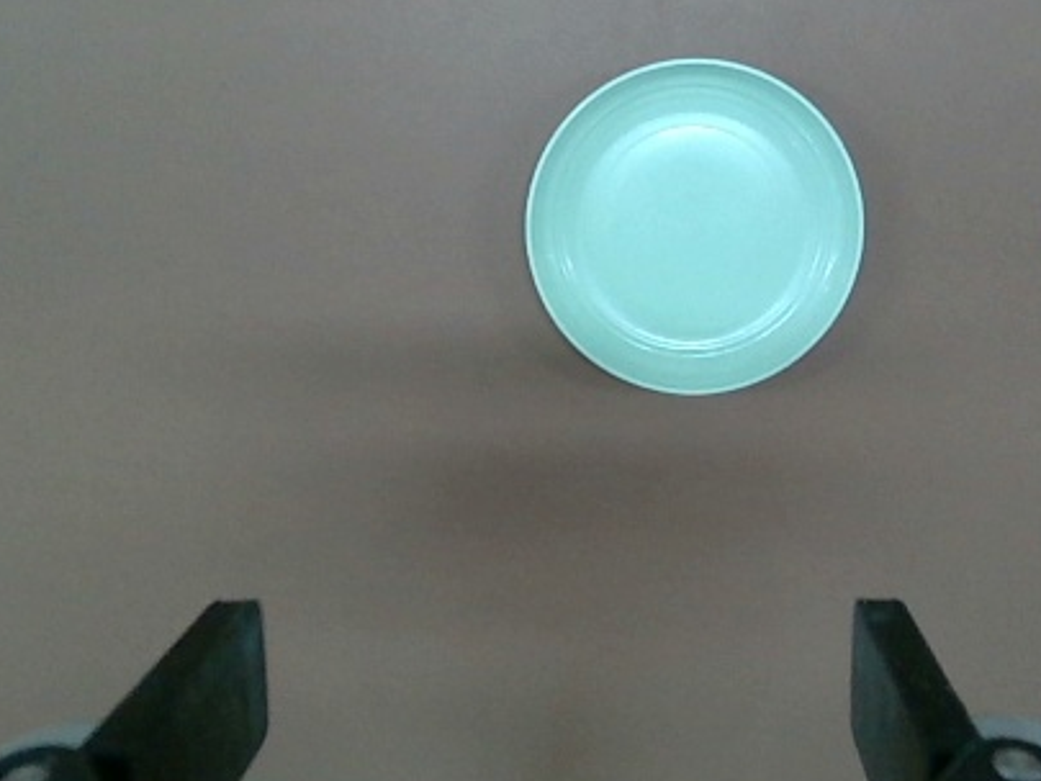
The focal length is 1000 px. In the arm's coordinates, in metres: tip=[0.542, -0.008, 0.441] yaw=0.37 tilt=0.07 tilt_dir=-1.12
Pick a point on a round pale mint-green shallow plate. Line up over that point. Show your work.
Round pale mint-green shallow plate: at (695, 209)
Spot straight below the gripper: (604, 235)
Gap right in the image ≈ 0.055 m
Gap up in the image ≈ 0.014 m
Image right, in the arm's axes = (cos(yaw), sin(yaw)) = (cos(0.37), sin(0.37)) = (0.932, 0.362)
Image up, in the arm's axes = (-sin(yaw), cos(yaw)) = (-0.362, 0.932)
Move = gap right × image right + gap up × image up = 0.055 × (0.932, 0.362) + 0.014 × (-0.362, 0.932) = (0.046, 0.033) m
Target = tip + move = (0.542, -0.008) + (0.046, 0.033) = (0.588, 0.025) m
Distance to move = √(0.046² + 0.033²) = 0.057 m
Lined up to begin with (within 0.02 m)? 0.057 ≥ 0.02, so no
